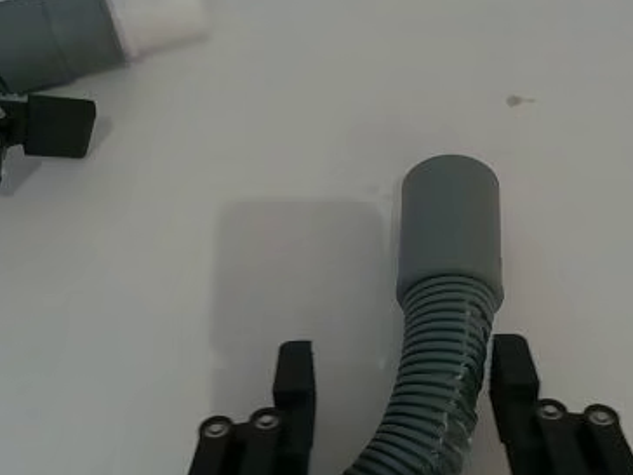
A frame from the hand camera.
Pixel <91, 185> sits 20.8 cm from the camera.
Pixel <35, 251> sits 19.7 cm from the camera.
Pixel <58, 25> sits 21.5 cm from the camera.
Pixel <93, 30> sits 21.8 cm from the camera.
Pixel <119, 268> sits 19.4 cm from the camera.
